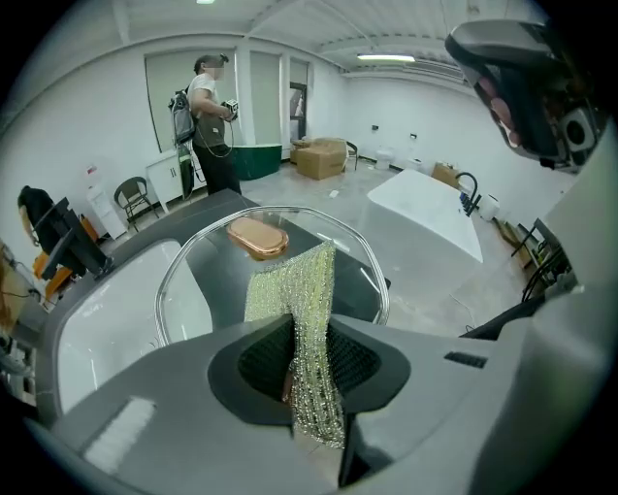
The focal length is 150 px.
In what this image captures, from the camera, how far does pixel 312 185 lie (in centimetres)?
232.3

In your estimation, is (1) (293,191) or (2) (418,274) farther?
(1) (293,191)

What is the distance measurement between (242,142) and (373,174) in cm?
299.8

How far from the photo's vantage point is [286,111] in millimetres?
2606

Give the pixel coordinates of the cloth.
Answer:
[298,289]

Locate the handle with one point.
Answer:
[257, 237]

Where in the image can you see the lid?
[193,270]

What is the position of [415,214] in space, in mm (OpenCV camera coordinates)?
(612, -185, 724)

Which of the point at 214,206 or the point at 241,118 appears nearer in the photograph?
the point at 214,206

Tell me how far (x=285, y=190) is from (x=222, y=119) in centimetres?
137.6

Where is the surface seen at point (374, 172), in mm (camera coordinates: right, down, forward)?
(1617, -1866, 3230)

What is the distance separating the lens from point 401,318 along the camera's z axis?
2.852ft

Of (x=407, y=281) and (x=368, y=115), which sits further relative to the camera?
(x=368, y=115)

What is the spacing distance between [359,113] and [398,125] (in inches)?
50.23

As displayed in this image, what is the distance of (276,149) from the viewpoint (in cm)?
251.0

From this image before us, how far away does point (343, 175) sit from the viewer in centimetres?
284.8

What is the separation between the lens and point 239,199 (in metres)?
0.34

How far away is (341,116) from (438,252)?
5436 millimetres

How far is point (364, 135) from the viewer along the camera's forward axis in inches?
150.13

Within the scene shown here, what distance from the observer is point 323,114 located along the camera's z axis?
336.8 centimetres
